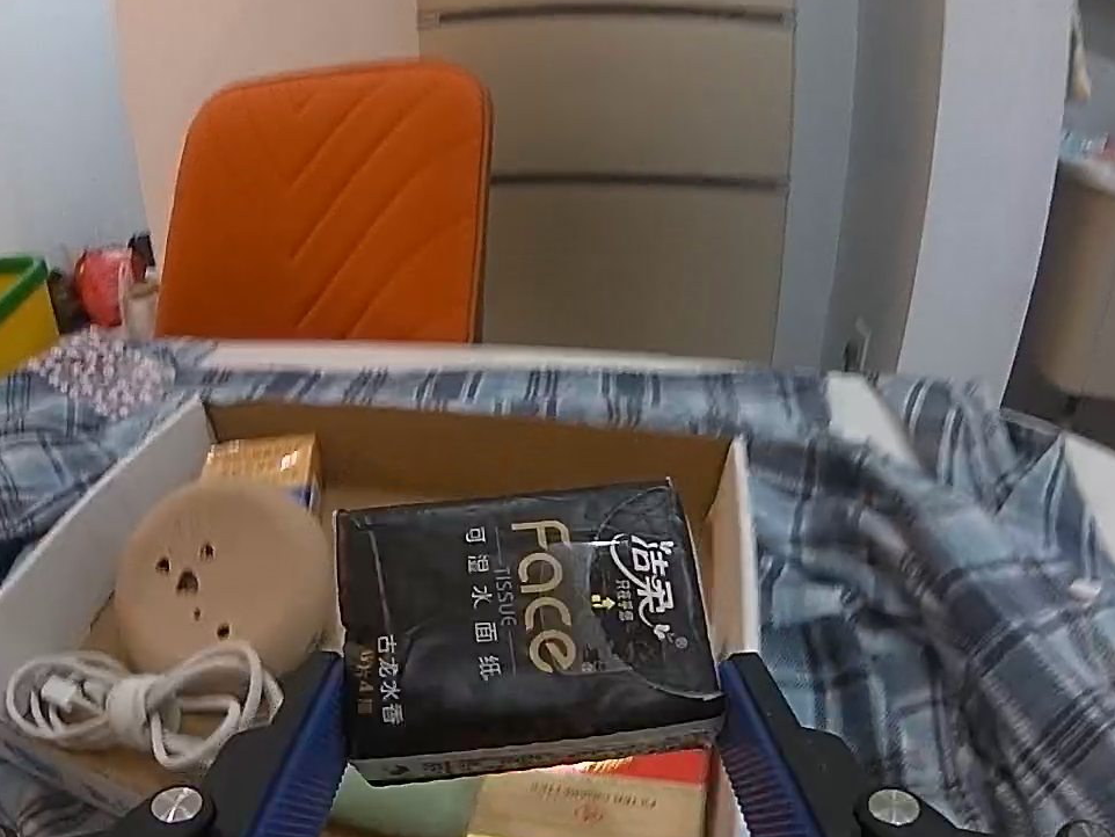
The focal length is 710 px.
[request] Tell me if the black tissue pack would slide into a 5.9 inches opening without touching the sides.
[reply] yes
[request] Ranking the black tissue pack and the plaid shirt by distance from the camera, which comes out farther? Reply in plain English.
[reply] The plaid shirt is further away.
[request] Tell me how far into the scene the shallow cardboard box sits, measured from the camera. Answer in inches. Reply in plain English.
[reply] 9.0 inches or so.
